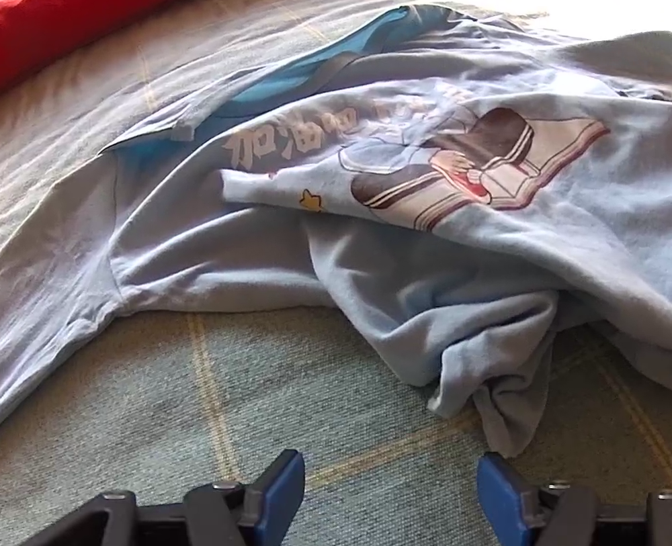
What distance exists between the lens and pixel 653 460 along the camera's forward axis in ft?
0.513

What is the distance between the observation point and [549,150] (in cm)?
18.9

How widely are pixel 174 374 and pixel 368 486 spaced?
0.327 ft

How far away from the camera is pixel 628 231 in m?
0.154

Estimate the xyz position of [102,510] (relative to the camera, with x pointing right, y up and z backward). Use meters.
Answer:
(-0.046, -0.043, -0.081)

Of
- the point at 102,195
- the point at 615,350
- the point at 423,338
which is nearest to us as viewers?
the point at 423,338

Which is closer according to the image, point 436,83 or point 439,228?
point 439,228

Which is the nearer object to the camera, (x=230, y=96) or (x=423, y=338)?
(x=423, y=338)

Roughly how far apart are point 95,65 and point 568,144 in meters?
0.527

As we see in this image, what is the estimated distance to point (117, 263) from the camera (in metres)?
0.246

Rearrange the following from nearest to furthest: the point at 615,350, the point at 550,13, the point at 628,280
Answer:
the point at 628,280 < the point at 615,350 < the point at 550,13

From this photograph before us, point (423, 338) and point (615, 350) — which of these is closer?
point (423, 338)

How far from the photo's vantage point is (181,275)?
235 millimetres

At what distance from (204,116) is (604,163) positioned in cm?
23.7

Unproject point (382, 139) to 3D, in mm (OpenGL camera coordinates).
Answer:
(19, 58, -210)

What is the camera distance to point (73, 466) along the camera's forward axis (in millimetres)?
191

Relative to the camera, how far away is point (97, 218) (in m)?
0.277

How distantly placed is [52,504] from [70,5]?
0.591m

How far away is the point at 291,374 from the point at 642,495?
0.492 ft

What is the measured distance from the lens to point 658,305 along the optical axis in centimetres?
13.3

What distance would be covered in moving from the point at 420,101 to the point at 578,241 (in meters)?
0.189

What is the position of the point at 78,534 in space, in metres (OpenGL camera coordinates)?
(-0.049, -0.045, -0.074)

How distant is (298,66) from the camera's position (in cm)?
34.2
